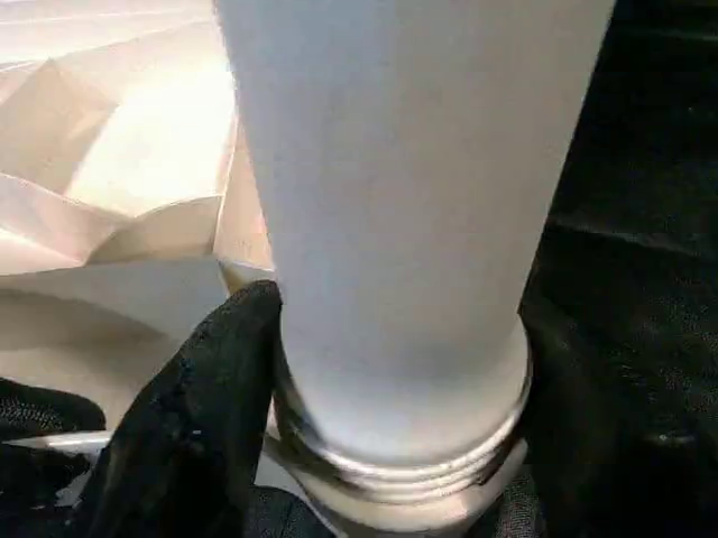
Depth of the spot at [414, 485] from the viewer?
Maybe 80 mm.
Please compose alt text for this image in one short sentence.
A smooth, pale cylinder with a ridged lower end is positioned between black gripper fingers.
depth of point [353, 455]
Looks like 81 mm.
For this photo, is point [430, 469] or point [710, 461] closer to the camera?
The nearer one is point [710, 461].
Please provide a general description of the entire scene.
A close view shows a smooth, whitish cylindrical object with ridges around its lower end, flanked by dark gripping surfaces. Pale, angular compartments or folded panels appear on the left, while the right side is mostly dark.
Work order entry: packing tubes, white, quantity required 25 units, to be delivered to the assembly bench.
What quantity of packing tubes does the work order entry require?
The work order entry requires 25 units.
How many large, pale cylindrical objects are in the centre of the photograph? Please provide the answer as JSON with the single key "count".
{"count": 1}
